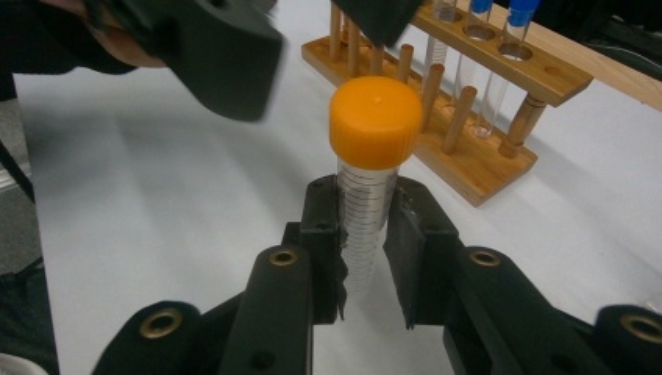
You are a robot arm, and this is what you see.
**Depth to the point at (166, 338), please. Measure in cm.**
About 5.4cm from the camera.

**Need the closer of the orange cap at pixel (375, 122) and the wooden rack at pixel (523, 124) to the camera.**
The nearer one is the orange cap.

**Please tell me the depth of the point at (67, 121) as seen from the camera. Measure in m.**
0.300m.

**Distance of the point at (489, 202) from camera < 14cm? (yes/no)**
no

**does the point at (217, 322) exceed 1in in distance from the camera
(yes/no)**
yes

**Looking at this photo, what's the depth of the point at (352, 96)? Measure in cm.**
The camera is 6.4cm from the point at (352, 96).

